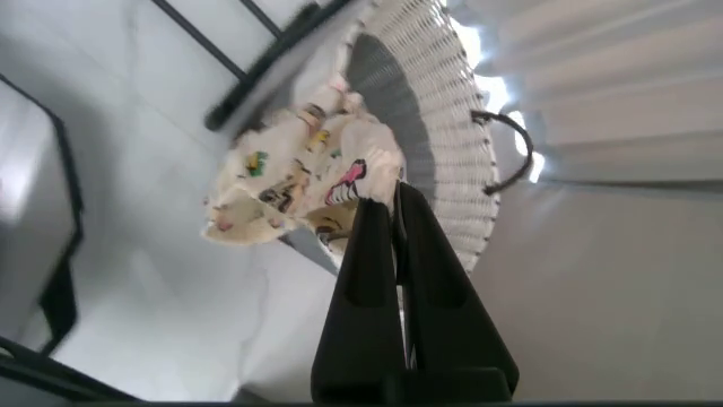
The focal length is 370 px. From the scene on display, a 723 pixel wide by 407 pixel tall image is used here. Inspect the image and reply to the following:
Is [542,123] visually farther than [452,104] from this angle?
Yes

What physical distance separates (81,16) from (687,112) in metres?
1.344

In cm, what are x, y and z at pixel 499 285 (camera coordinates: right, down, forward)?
(46.9, 27.0, 121.2)

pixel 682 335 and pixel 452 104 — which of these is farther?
pixel 682 335

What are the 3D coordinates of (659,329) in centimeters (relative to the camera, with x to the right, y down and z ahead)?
(75.8, 31.6, 90.4)

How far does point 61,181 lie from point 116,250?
0.929 ft

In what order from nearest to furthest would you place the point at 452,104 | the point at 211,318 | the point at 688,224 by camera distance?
the point at 452,104, the point at 211,318, the point at 688,224

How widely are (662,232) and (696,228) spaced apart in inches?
2.87

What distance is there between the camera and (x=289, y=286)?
92.1 cm

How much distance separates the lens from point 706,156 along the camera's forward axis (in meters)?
0.939

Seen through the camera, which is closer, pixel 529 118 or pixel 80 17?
pixel 80 17

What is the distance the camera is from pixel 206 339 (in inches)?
31.84

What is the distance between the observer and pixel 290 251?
91.7cm

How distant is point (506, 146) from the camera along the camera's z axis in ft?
4.398

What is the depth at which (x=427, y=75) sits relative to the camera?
2.170 ft

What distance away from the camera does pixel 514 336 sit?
1.090 metres

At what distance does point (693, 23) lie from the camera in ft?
2.412

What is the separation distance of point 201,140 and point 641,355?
117.1cm

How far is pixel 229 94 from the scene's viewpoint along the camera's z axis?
0.805 metres

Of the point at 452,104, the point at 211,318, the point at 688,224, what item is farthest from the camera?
the point at 688,224

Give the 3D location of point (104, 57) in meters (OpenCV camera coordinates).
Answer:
(-0.481, -0.278, 0.675)

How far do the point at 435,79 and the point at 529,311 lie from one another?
2.664 feet

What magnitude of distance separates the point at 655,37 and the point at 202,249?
1.108m
